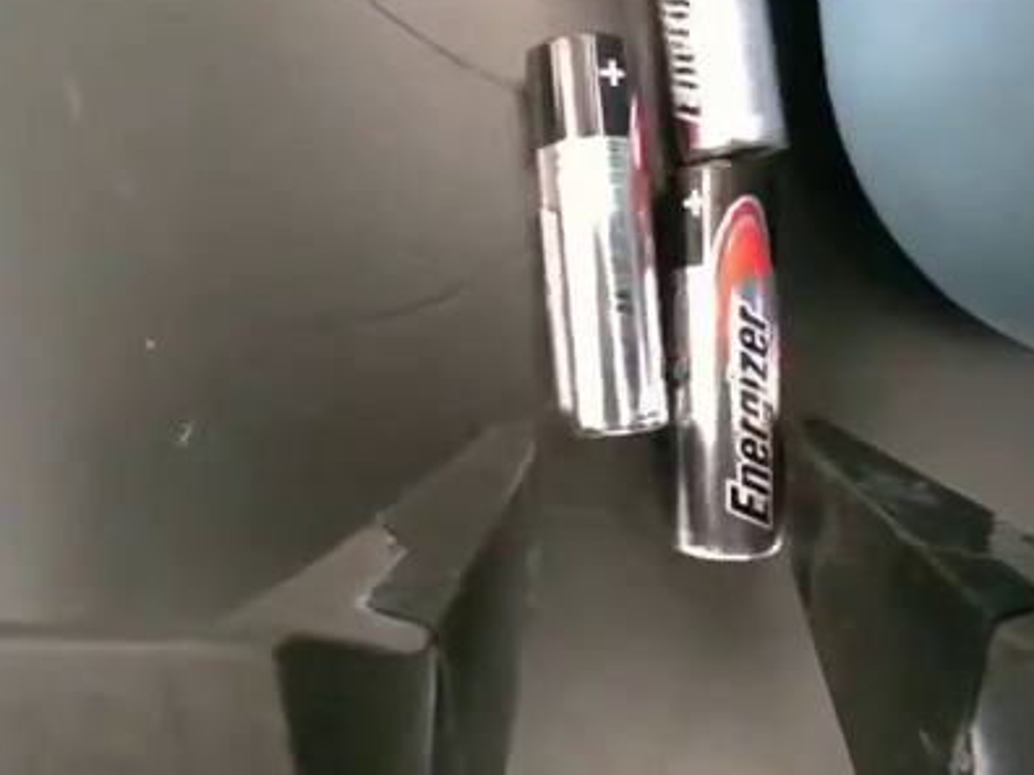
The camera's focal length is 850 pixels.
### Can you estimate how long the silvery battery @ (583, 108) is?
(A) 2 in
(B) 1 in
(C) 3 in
(A) 2 in

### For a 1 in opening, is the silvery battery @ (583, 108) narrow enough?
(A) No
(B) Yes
(B) Yes

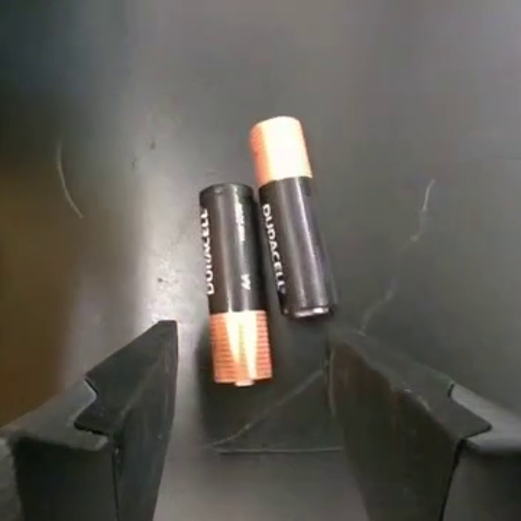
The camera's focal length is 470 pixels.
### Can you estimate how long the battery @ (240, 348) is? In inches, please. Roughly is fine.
2 in

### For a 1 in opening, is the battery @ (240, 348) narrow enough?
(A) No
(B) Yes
(B) Yes

